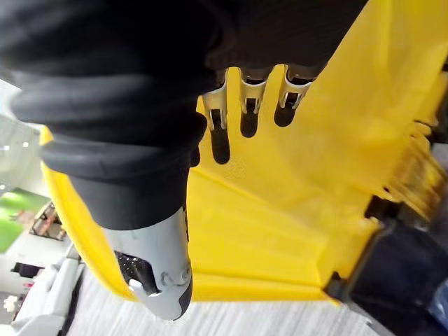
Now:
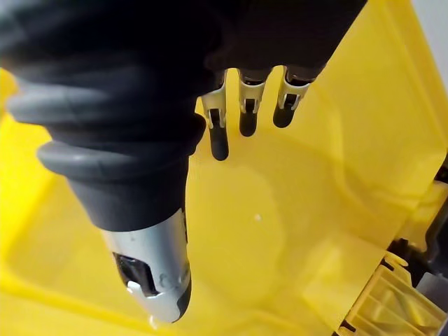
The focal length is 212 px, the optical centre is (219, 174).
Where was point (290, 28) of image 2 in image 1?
on the gripper
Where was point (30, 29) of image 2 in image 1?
on the gripper
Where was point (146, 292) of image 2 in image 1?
on the gripper
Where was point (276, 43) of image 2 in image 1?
on the gripper
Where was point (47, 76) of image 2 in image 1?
on the gripper
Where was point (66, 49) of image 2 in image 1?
on the gripper
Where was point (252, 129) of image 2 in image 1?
on the gripper
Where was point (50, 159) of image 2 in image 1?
on the gripper
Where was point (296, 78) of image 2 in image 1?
on the gripper
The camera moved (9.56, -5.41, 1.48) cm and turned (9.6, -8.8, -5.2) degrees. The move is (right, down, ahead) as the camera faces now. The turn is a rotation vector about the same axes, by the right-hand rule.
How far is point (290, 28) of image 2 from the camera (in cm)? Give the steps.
Match in image 1: it moves with the camera, so can't triangulate
Estimated depth ≈ 5.7 cm
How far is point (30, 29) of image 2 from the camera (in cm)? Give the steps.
Match in image 1: it moves with the camera, so can't triangulate
Estimated depth ≈ 3.4 cm
